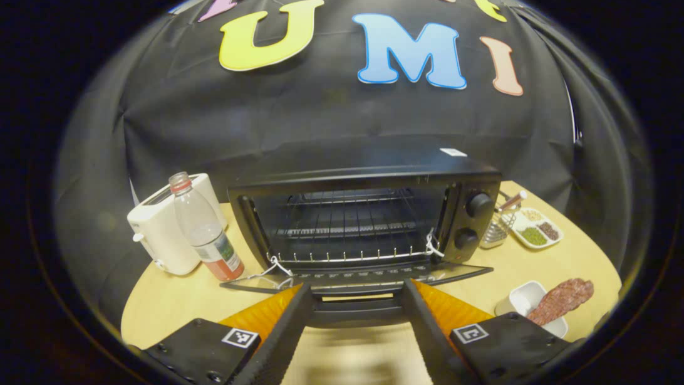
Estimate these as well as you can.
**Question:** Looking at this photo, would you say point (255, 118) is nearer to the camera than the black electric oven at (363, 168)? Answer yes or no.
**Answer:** no

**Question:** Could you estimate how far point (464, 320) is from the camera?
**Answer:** 6.6 centimetres

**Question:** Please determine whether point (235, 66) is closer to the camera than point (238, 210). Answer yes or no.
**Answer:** no

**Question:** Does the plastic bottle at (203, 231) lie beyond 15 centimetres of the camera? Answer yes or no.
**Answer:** yes

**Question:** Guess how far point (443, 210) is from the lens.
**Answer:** 22.6 centimetres

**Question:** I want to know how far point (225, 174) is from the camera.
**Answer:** 56.3 centimetres

